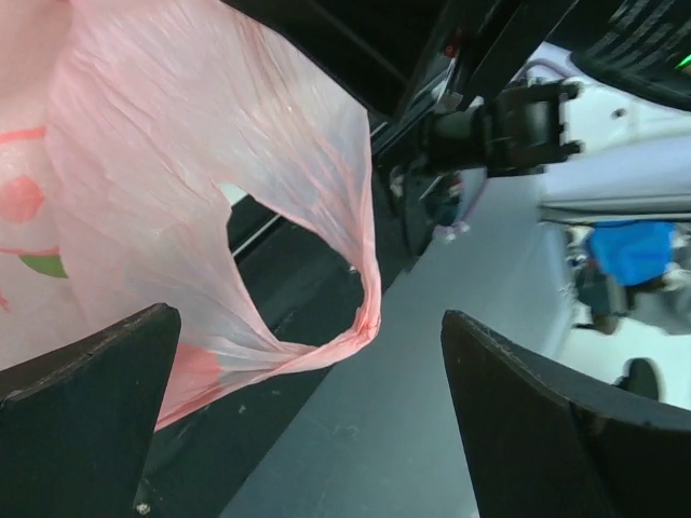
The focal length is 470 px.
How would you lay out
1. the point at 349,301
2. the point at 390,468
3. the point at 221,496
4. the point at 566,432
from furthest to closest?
the point at 390,468 > the point at 349,301 > the point at 221,496 > the point at 566,432

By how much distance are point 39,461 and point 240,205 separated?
10.30 inches

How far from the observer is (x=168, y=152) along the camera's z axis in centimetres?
23.1

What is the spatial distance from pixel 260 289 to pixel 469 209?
13.12 inches

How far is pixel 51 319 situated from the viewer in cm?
22.7

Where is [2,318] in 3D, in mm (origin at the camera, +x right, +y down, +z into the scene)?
(-166, 29, 216)

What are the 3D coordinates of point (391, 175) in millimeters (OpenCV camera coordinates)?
(44, -81, 454)

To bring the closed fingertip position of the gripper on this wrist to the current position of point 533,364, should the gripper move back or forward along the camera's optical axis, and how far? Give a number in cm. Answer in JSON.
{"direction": "back", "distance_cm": 5.1}

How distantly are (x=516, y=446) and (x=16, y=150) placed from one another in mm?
250

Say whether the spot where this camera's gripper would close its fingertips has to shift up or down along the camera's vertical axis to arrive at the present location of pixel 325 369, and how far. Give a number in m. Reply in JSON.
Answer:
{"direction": "down", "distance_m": 0.075}

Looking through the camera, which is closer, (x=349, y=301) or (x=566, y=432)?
(x=566, y=432)

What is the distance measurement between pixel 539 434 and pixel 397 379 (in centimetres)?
40.7

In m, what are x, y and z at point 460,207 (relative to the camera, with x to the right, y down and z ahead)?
(0.137, -0.061, 0.566)

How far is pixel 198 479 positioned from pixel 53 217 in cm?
19.1

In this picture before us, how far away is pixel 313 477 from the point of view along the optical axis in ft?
1.277

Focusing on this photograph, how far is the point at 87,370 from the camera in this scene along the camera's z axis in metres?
0.092

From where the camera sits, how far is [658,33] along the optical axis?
0.412 ft

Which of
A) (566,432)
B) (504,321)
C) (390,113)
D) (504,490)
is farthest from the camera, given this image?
(504,321)

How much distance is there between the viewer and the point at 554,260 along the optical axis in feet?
2.756

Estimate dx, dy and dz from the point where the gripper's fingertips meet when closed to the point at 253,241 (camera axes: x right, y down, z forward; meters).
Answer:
(-0.055, -0.032, 0.187)

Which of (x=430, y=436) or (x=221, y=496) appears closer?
(x=221, y=496)

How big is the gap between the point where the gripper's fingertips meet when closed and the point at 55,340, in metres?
0.158

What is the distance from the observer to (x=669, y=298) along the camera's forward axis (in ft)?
4.342

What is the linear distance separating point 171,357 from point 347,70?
0.109m

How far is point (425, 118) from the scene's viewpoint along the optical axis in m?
0.491

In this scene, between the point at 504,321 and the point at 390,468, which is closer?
the point at 390,468

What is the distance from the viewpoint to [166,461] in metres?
0.285
